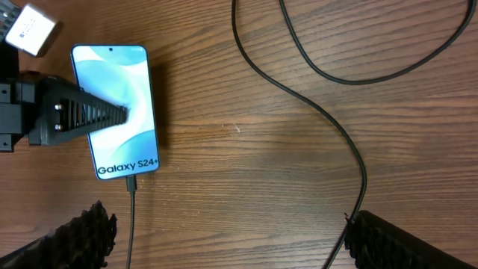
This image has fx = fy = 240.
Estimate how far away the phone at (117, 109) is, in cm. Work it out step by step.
Actual size ≈ 15.3 cm
Edge pixels: (107, 46), (129, 175)
Apparent size = √((129 - 107)² + (175 - 46)²) = 131 px
Distance = focal length × actual size / apparent size = 240 × 15.3 / 131 = 28.0 cm
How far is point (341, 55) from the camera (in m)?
0.28
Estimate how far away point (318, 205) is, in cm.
30.4
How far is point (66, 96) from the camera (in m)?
0.24
